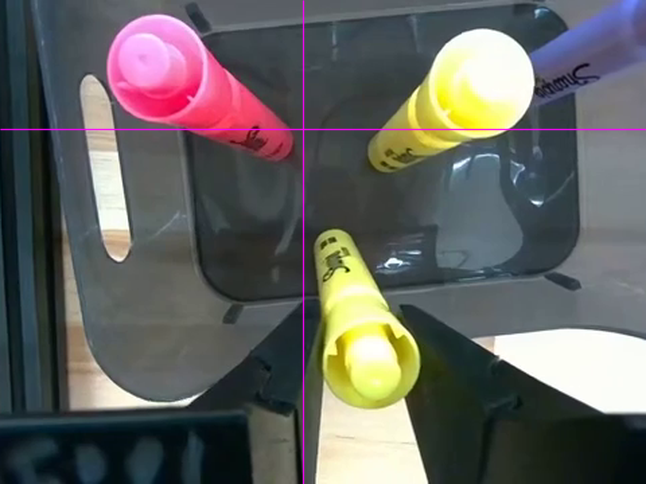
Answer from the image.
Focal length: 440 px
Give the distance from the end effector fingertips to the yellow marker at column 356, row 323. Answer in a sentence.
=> The distance from the fingertips to the yellow marker at column 356, row 323 is 0.024 meters.
